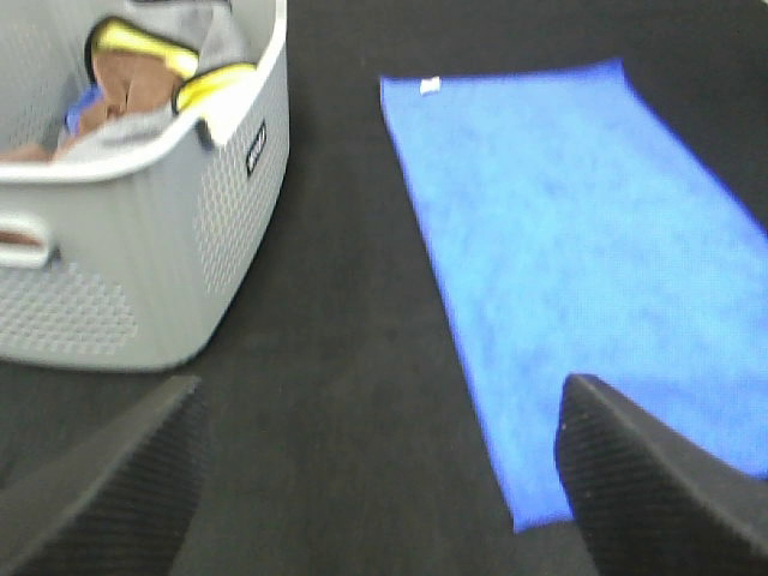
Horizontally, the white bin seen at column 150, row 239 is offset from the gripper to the left.
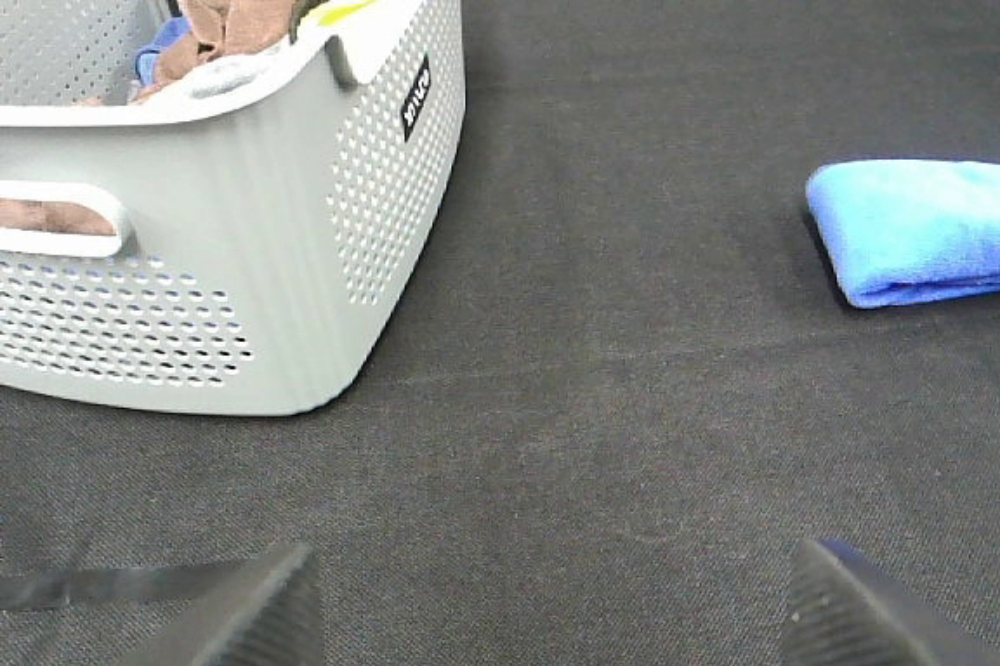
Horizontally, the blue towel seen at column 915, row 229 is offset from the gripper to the right.
